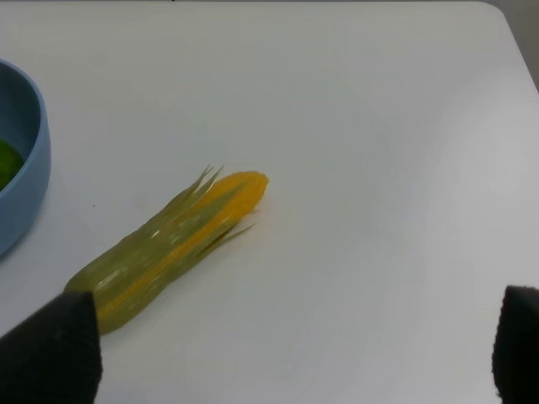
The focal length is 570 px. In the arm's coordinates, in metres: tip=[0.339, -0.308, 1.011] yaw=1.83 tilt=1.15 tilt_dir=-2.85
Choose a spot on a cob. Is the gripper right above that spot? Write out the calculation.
Cob: at (170, 243)
Where the gripper would land: below the image
Gap right in the image: about -0.095 m
Gap up in the image: about 0.194 m
Image right, in the arm's axes = (cos(yaw), sin(yaw)) = (cos(1.83), sin(1.83)) = (-0.256, 0.967)
Image up, in the arm's axes = (-sin(yaw), cos(yaw)) = (-0.967, -0.256)
Move = gap right * image right + gap up * image up = -0.095 * (-0.256, 0.967) + 0.194 * (-0.967, -0.256) = (-0.163, -0.142) m
New position = tip + move = (0.339, -0.308) + (-0.163, -0.142) = (0.176, -0.450) m
Distance to move = sqrt((-0.163)^2 + (-0.142)^2) = 0.216 m
Lined up (within 0.02 m)? 0.216 >= 0.02, so no
